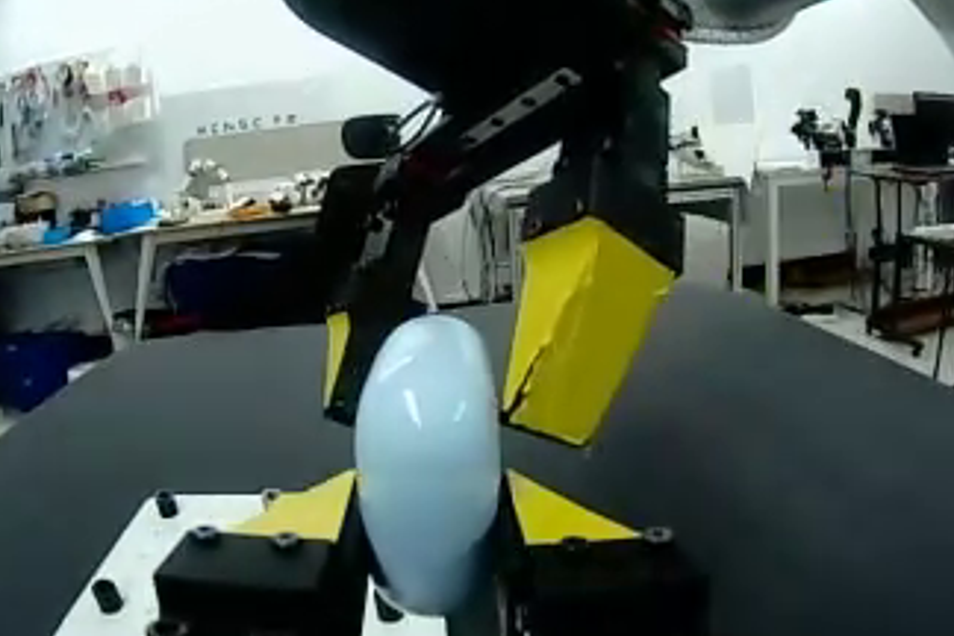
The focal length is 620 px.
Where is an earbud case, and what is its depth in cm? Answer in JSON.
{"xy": [428, 446], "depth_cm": 9.6}
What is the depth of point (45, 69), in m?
2.88
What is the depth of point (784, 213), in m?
3.11
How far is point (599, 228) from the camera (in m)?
0.11
